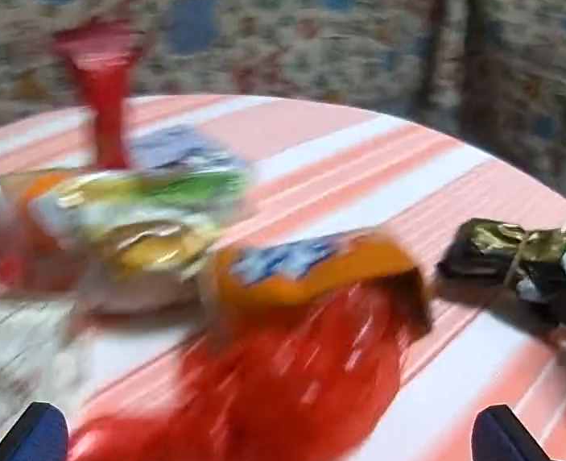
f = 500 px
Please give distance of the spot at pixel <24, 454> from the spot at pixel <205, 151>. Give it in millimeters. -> approx. 232 mm
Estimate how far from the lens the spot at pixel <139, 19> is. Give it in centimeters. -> approx. 64.3 cm
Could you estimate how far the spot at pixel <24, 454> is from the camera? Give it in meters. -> approx. 0.083 m
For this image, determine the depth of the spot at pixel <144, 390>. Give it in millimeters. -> approx. 195 mm
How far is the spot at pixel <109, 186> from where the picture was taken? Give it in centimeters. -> approx. 20.4 cm
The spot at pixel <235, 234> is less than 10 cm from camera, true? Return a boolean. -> false
